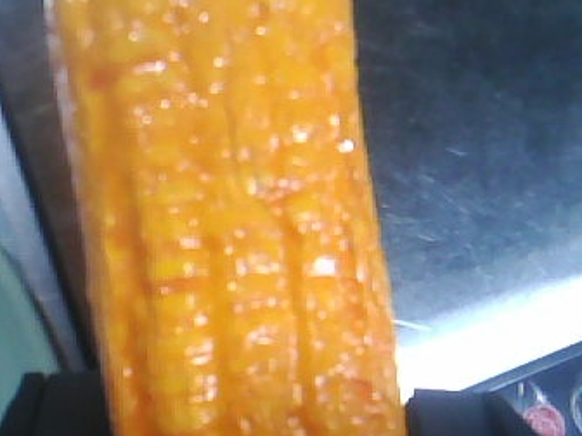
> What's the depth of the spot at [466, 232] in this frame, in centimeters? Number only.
17.7
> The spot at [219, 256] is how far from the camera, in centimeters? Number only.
9.3
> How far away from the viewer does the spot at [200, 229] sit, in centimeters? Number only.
9.3
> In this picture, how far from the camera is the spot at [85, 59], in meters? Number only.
0.095
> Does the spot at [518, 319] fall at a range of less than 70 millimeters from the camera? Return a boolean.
False
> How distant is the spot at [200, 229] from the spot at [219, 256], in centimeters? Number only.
0.4
